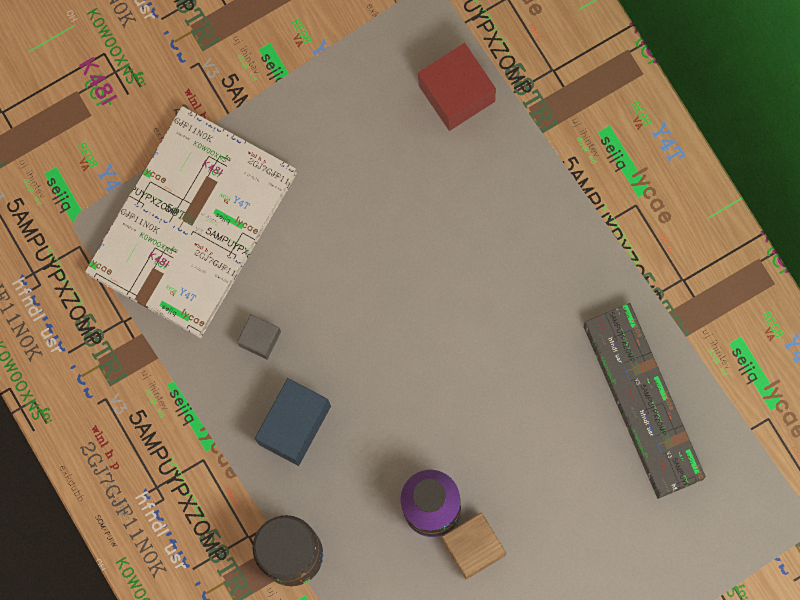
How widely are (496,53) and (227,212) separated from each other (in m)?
0.314

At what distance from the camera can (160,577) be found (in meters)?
2.622

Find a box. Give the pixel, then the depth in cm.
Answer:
(293, 421), 258.5 cm

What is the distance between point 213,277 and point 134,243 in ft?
0.281

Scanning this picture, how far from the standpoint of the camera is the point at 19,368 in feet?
8.726

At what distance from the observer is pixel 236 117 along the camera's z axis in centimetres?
269.5

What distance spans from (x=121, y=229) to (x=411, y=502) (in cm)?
41.2

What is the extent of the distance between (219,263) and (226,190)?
0.073 m

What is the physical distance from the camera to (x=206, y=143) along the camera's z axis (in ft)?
8.759

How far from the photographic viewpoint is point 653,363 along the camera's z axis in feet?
8.549

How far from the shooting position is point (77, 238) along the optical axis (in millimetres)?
2679

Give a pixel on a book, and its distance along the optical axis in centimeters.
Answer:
(191, 222), 265.7 centimeters

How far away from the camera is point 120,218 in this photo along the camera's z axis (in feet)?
8.726

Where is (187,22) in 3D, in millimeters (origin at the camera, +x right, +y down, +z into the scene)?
(-214, -279, 2713)

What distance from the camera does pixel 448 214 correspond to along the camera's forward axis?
8.767 ft

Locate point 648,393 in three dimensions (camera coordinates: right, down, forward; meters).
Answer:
(0.240, 0.090, 2.601)
